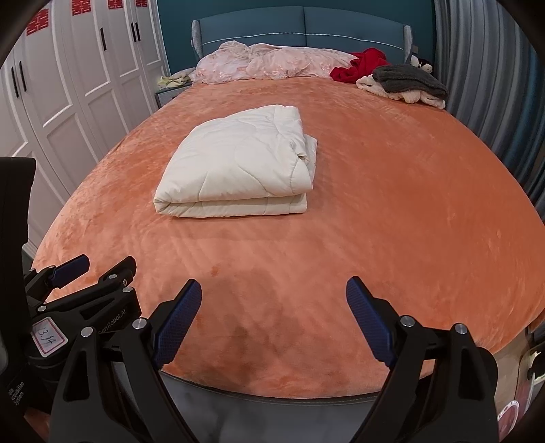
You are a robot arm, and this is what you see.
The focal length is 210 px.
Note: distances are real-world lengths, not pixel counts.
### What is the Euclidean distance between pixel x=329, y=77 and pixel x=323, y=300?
1.385 m

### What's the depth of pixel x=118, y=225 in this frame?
0.357 m

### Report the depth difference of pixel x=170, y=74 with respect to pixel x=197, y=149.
1.299 m

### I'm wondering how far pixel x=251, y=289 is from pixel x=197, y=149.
0.245 m

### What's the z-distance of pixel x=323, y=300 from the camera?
0.243 m

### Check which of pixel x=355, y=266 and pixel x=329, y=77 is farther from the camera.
pixel x=329, y=77

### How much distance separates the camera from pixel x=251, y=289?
0.260 m

